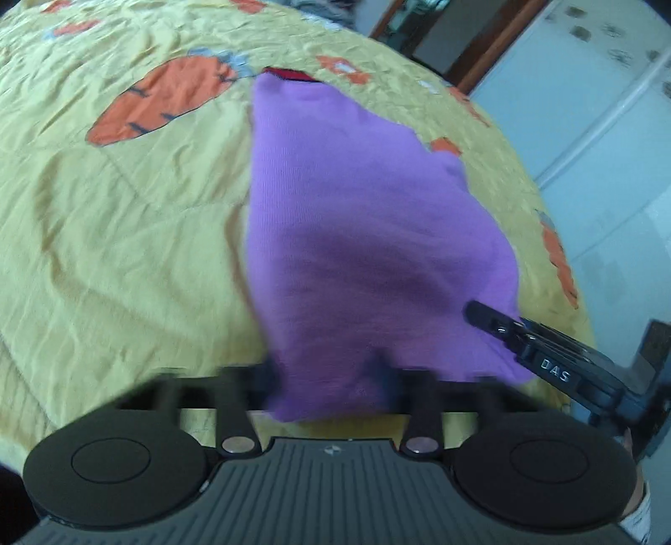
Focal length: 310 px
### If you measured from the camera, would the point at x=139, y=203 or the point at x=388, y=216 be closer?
The point at x=139, y=203.

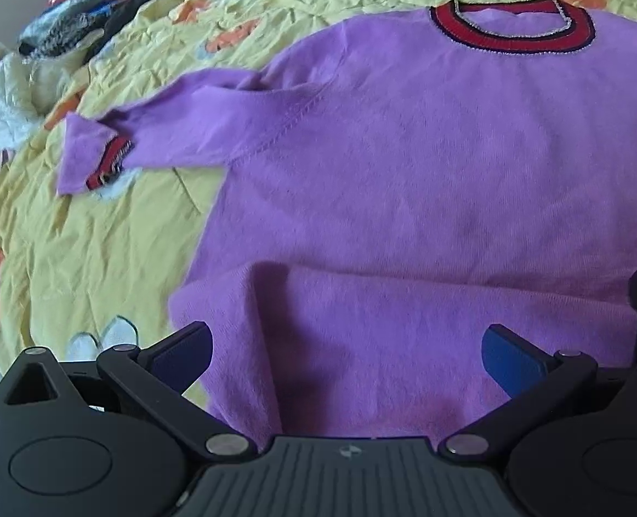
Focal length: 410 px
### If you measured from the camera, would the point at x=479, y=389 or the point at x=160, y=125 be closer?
The point at x=479, y=389.

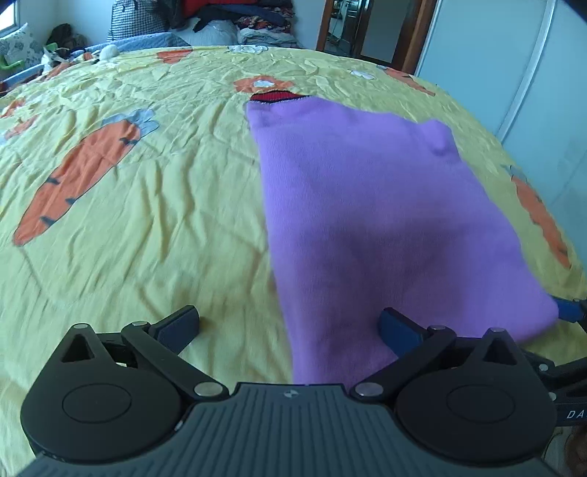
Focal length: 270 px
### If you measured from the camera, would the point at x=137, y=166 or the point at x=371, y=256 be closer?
The point at x=371, y=256.

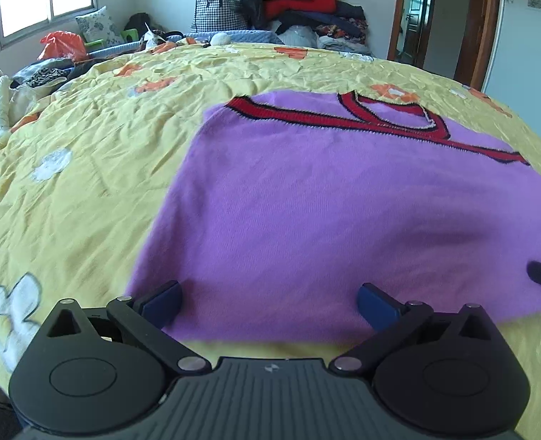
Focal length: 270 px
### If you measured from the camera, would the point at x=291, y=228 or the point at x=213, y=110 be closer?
The point at x=291, y=228.

